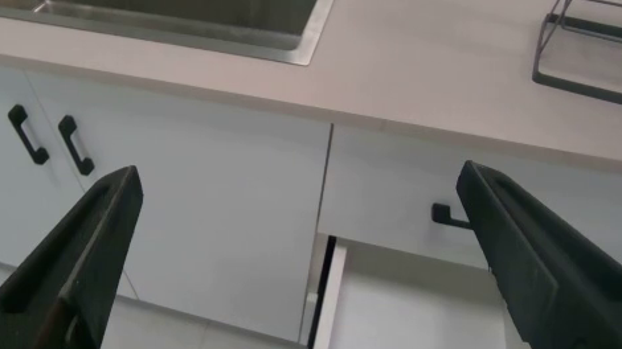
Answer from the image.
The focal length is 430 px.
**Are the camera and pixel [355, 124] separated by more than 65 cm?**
No

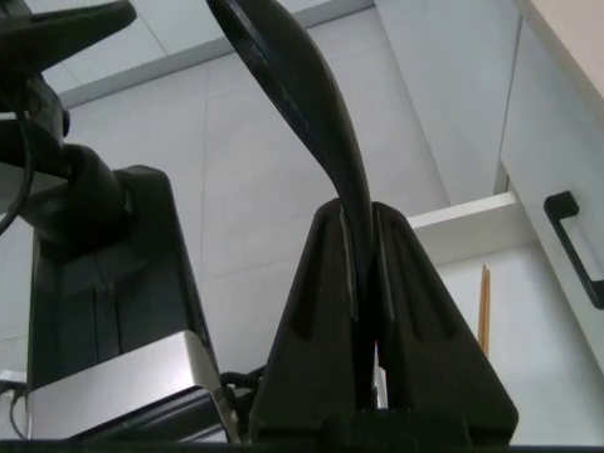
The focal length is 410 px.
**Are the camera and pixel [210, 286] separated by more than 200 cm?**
No

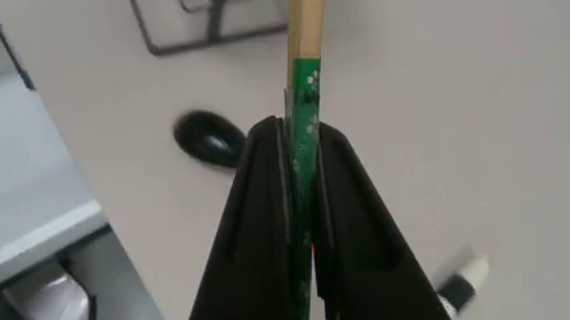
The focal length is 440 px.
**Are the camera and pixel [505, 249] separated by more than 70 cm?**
No

